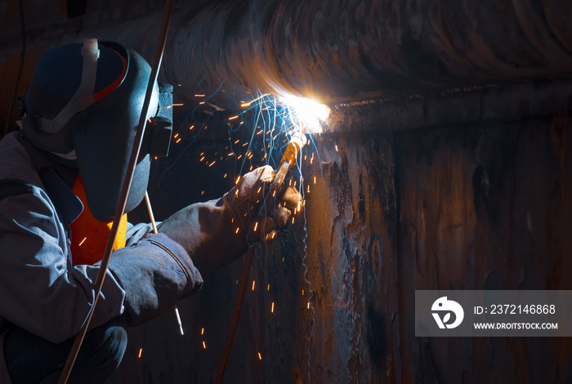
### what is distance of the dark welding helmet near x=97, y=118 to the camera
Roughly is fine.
About 1.4 meters.

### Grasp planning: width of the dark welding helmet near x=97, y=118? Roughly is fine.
About 0.3 meters.

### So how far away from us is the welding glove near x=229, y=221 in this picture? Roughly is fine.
About 1.6 meters.

